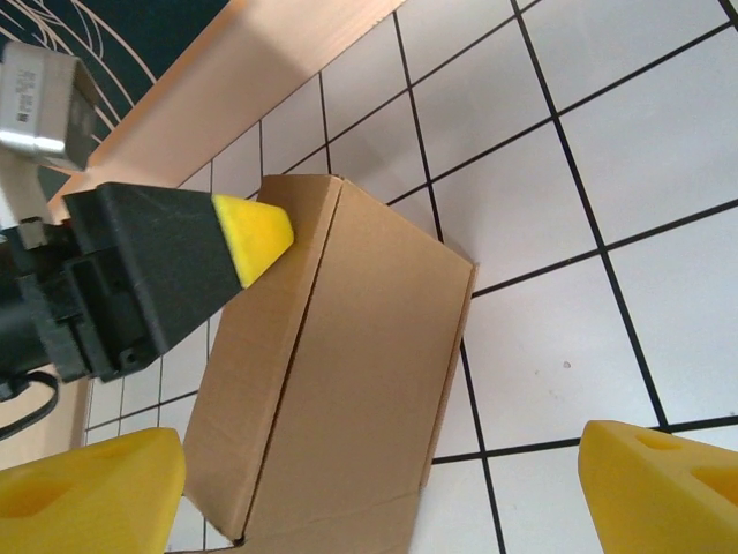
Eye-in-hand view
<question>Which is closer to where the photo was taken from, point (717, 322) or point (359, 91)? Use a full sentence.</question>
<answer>When point (717, 322) and point (359, 91) are compared by distance to the camera, the closer is point (717, 322).</answer>
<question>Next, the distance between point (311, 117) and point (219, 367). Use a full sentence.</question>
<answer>Going straight from point (311, 117) to point (219, 367) covers 34.5 cm.</answer>
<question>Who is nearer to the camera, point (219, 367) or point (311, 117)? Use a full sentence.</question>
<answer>Of point (219, 367) and point (311, 117), nearest the camera position is point (219, 367).</answer>
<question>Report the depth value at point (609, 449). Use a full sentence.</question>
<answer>In this image, the depth of point (609, 449) is roughly 8.2 cm.</answer>
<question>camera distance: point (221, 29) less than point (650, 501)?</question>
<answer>no</answer>
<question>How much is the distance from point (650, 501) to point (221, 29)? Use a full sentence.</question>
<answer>The distance of point (650, 501) from point (221, 29) is about 48.9 cm.</answer>
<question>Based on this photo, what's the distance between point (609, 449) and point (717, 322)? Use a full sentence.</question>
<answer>The distance from point (609, 449) to point (717, 322) is 18.9 cm.</answer>
